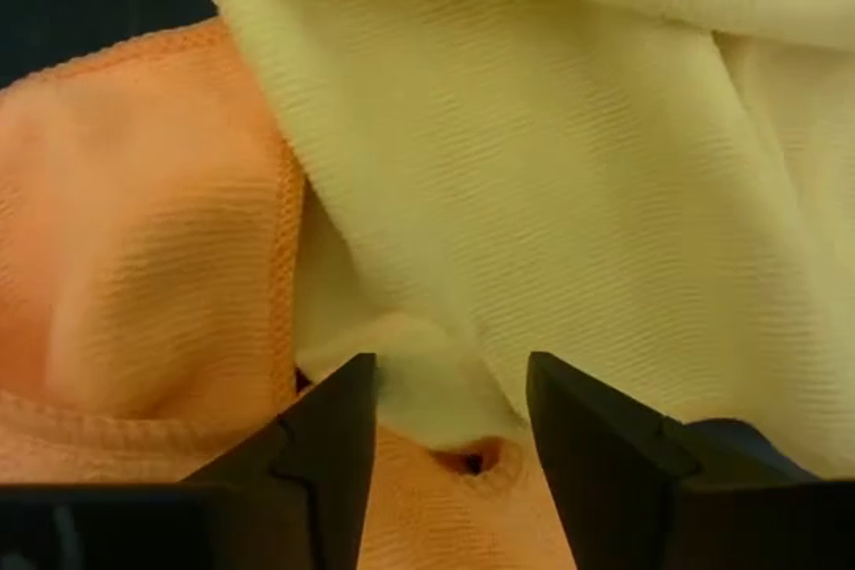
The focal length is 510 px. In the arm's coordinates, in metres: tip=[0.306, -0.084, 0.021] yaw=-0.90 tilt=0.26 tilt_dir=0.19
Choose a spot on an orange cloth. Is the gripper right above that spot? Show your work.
Orange cloth: at (98, 195)
Where the gripper would land: (449, 372)
Offset right in the picture ≈ -0.074 m
Offset up in the picture ≈ 0.039 m
Picture right, in the arm's axes = (cos(yaw), sin(yaw)) = (cos(-0.90), sin(-0.90)) = (0.622, -0.783)
Picture up, in the arm's axes = (-sin(yaw), cos(yaw)) = (0.783, 0.622)
Move = offset right * picture right + offset up * picture up = -0.074 * (0.622, -0.783) + 0.039 * (0.783, 0.622) = (-0.015, 0.082) m
New position = tip + move = (0.306, -0.084) + (-0.015, 0.082) = (0.291, -0.002) m
Distance to move = sqrt((-0.015)^2 + 0.082^2) = 0.083 m
Lined up (within 0.02 m)? 0.083 >= 0.02, so no
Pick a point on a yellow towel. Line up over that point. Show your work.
Yellow towel: at (610, 173)
Where the gripper would land: (449, 372)
Offset right in the picture ≈ 0.034 m
Offset up in the picture ≈ 0.044 m
Picture right, in the arm's axes = (cos(yaw), sin(yaw)) = (cos(-0.90), sin(-0.90)) = (0.622, -0.783)
Picture up, in the arm's axes = (-sin(yaw), cos(yaw)) = (0.783, 0.622)
Move = offset right * picture right + offset up * picture up = 0.034 * (0.622, -0.783) + 0.044 * (0.783, 0.622) = (0.056, 0.001) m
New position = tip + move = (0.306, -0.084) + (0.056, 0.001) = (0.362, -0.083) m
Distance to move = sqrt(0.056^2 + 0.001^2) = 0.056 m
Lined up before moving (within 0.02 m)? 0.056 >= 0.02, so no
